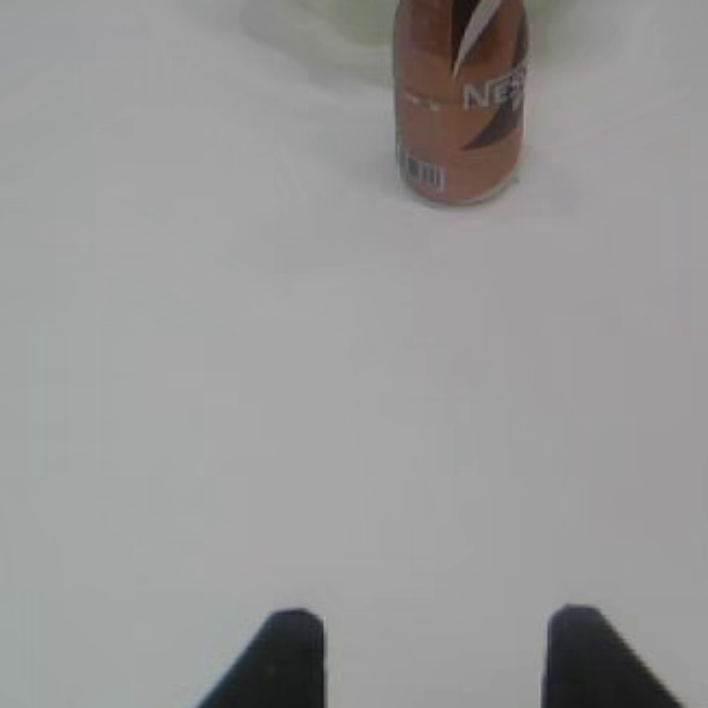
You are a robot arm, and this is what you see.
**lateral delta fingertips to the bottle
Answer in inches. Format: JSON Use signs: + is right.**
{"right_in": 0.6}

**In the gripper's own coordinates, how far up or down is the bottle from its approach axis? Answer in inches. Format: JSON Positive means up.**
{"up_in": 2.4}

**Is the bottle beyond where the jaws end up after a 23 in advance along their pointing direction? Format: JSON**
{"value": false}

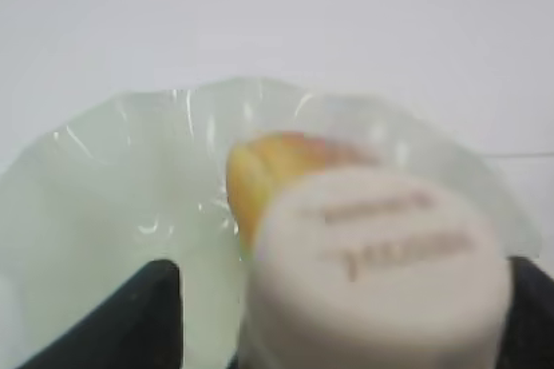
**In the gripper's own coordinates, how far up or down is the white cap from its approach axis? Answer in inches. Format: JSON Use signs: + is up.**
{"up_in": 1.2}

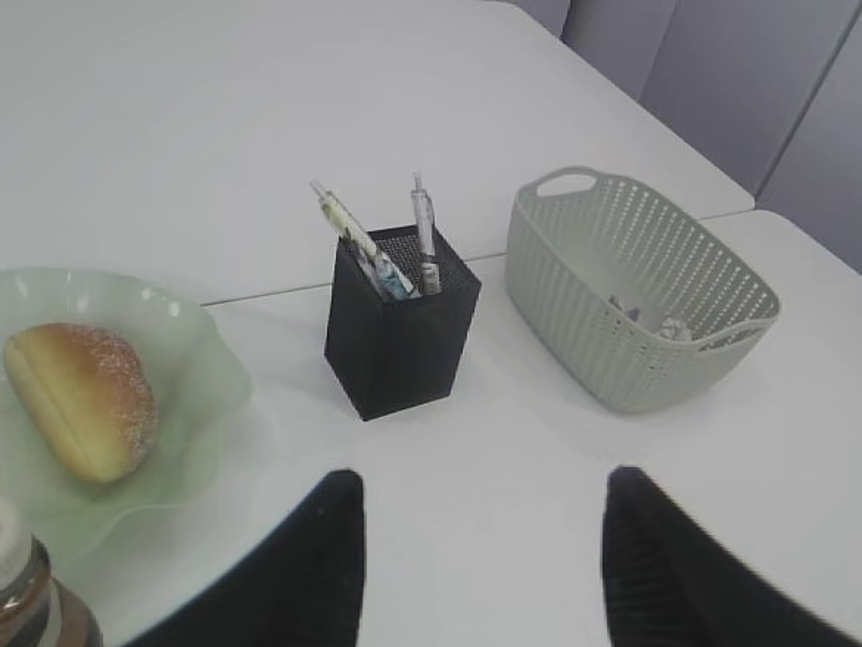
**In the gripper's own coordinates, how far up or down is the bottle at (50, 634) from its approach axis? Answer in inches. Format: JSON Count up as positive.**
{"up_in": -4.8}

